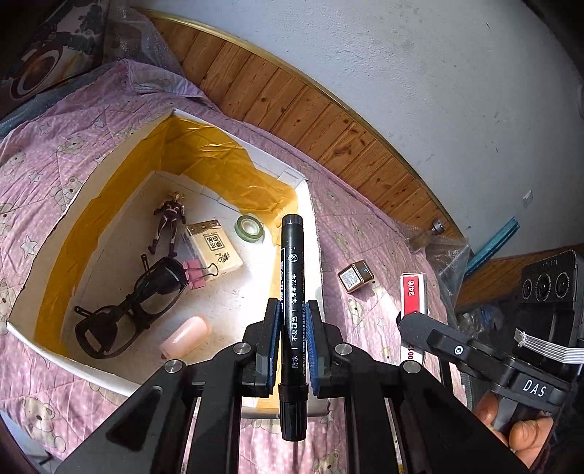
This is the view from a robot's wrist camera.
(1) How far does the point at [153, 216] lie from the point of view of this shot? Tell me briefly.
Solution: Approximately 267 millimetres.
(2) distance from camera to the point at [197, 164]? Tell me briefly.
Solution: That's 304 millimetres.
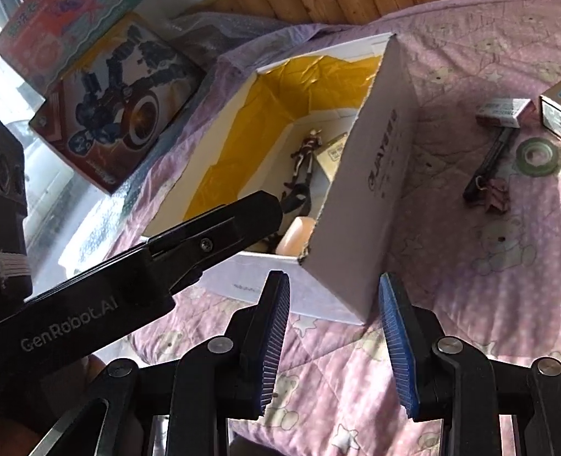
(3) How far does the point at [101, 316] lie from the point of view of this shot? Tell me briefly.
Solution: Approximately 83 millimetres.
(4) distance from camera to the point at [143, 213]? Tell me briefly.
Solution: That's 679 millimetres.
